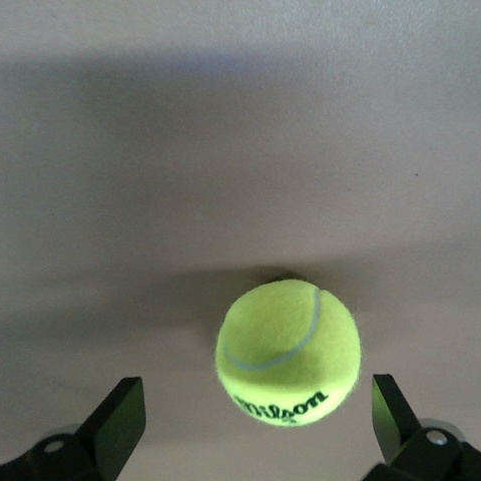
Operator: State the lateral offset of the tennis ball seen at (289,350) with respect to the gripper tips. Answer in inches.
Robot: 0.5 inches to the right
